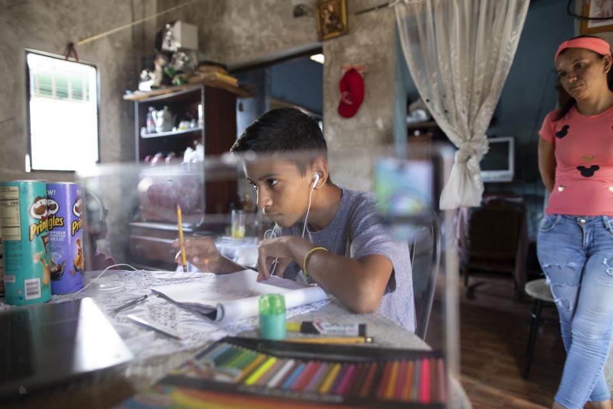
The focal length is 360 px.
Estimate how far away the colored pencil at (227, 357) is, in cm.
43.5
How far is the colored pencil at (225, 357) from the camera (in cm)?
44.1
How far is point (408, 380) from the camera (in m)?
0.361
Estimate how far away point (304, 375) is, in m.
0.383
